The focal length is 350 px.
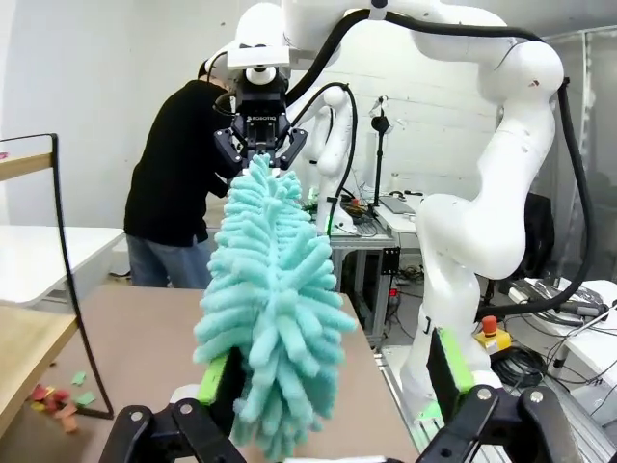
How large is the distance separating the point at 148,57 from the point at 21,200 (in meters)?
1.918

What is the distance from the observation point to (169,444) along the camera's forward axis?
0.086 m

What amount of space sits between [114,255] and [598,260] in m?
4.049

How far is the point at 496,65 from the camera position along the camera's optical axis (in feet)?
1.614

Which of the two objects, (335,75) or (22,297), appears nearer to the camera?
(22,297)

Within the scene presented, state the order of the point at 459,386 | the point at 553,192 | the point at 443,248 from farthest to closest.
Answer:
the point at 553,192 > the point at 443,248 > the point at 459,386

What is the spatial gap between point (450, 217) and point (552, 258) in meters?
2.798

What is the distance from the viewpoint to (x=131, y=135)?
2.703 metres

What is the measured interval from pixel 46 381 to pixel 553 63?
3.175 feet

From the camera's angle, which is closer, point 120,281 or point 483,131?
point 120,281

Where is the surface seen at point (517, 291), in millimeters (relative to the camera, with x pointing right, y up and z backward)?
(586, -125, -892)

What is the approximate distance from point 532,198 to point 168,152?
2142mm

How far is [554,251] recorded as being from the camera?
2.630m

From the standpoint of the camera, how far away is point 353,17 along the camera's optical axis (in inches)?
16.88

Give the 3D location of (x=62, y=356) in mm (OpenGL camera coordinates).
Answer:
(-440, -186, -469)

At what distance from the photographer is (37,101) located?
1333mm

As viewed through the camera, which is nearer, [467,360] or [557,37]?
[467,360]

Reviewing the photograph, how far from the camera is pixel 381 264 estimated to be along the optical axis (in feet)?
5.929

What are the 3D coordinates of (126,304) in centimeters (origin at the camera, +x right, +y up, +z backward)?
(-40.3, -11.8, -66.1)

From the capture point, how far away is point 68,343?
0.506 meters

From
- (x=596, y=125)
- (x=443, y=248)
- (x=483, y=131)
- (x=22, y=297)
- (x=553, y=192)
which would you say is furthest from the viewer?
(x=483, y=131)

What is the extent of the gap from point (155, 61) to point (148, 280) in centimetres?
229.1

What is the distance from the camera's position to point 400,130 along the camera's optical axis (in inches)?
124.25
